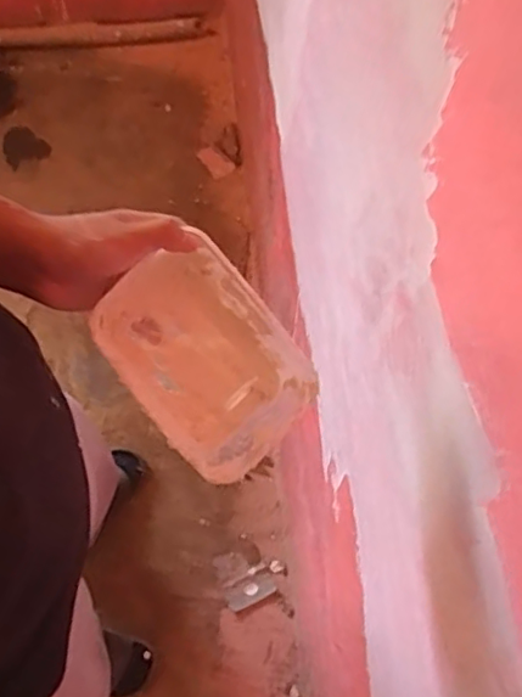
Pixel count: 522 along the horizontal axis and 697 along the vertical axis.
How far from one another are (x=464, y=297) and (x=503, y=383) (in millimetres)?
74

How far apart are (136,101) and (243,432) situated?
1.851 m

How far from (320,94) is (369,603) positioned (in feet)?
2.089

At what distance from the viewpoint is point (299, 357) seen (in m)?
0.586

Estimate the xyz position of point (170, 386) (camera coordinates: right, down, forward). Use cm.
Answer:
(-7.6, 3.2, 57.8)

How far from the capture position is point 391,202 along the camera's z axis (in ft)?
2.103

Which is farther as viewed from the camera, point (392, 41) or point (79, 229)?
point (392, 41)

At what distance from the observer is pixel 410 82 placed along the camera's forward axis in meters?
0.581

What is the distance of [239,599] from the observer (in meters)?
1.467

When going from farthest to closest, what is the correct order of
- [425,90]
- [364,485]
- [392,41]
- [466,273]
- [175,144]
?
1. [175,144]
2. [364,485]
3. [392,41]
4. [425,90]
5. [466,273]

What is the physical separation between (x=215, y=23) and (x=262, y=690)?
201.9 centimetres

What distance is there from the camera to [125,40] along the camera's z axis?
229.3 centimetres

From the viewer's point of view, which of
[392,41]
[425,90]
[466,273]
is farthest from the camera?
[392,41]

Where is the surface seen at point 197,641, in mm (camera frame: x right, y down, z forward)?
(-132, 598, 1417)

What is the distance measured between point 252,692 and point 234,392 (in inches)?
39.94

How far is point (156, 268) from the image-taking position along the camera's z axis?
0.560 m

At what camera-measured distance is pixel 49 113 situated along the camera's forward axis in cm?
216.4

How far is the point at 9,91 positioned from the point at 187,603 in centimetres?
169.0

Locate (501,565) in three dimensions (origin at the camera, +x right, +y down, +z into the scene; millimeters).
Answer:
(149, 136, 452)

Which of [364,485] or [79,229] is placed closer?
[79,229]

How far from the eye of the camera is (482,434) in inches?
18.32

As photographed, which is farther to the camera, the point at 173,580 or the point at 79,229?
the point at 173,580

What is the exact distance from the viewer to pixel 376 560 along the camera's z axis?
78.3 cm
